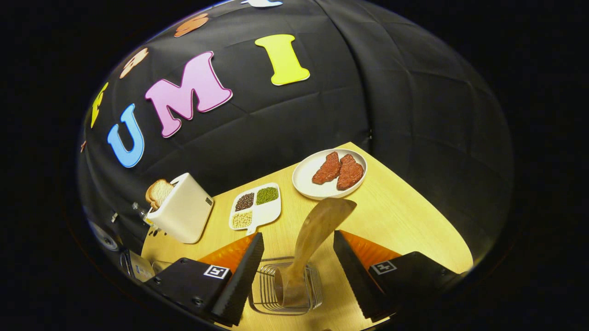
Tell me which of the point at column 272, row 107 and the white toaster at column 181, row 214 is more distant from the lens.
The point at column 272, row 107.
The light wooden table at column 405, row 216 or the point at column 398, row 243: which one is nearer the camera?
The point at column 398, row 243.
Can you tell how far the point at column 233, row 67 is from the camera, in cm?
Approx. 39.4 cm.
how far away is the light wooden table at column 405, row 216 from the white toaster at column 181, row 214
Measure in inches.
Approx. 20.7 in.
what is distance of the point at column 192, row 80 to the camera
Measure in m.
Approx. 0.361 m.
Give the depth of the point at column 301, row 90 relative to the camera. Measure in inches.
Approx. 20.3 in.
